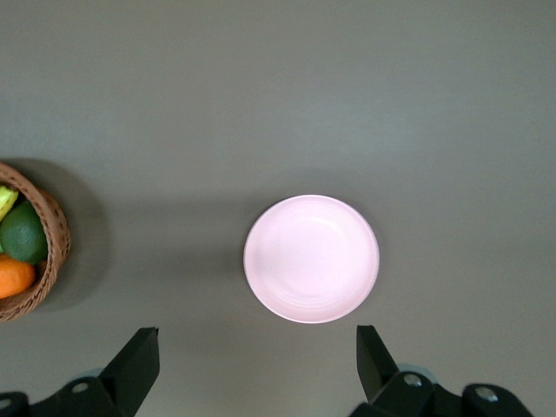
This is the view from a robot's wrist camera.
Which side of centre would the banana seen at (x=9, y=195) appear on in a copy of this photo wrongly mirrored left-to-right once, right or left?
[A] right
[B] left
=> A
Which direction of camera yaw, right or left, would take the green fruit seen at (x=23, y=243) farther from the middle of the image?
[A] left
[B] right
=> B
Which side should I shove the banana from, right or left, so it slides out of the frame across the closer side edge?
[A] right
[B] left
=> A
